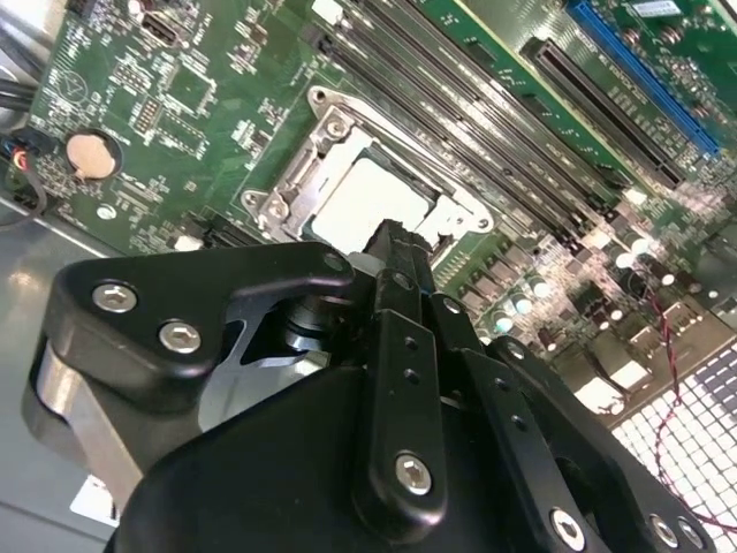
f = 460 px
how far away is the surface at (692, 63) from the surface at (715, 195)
95 mm
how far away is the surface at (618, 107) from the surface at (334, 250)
148 mm
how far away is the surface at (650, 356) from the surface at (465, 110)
160 mm
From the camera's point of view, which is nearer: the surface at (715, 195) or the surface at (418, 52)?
the surface at (418, 52)
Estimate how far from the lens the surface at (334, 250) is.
116 mm
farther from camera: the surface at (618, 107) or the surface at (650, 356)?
the surface at (650, 356)
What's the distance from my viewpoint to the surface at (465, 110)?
190 mm
